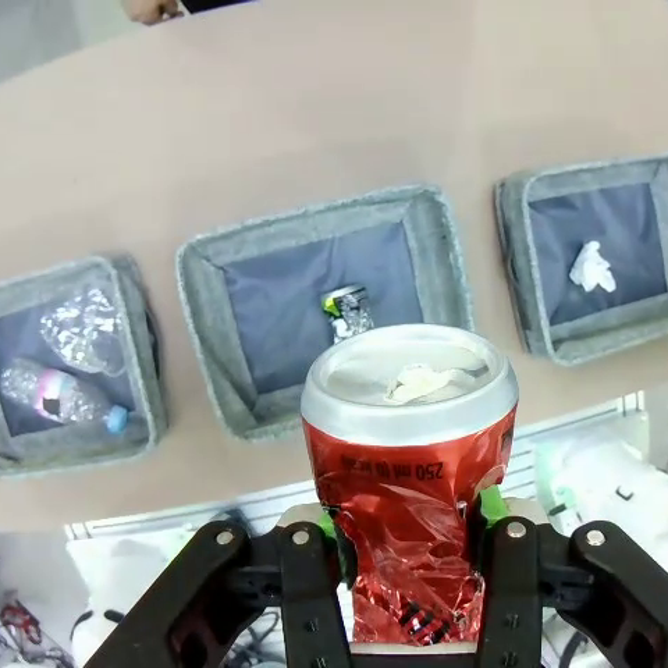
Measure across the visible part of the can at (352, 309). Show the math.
Physical size ≈ 4.5 cm
Edge pixels: (329, 318), (367, 305)
Apparent size = √((367 − 329)² + (318 − 305)²) = 40 px
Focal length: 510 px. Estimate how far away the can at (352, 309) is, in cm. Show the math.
Depth = focal length × physical size ÷ apparent size = 510 × 4.5 ÷ 40 = 57.4 cm
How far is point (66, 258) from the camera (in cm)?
51.7
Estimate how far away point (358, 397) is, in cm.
11.8
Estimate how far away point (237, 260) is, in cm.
54.7
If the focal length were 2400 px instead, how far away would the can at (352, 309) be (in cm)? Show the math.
Depth = focal length × physical size ÷ apparent size = 2400 × 4.5 ÷ 40 = 270.0 cm
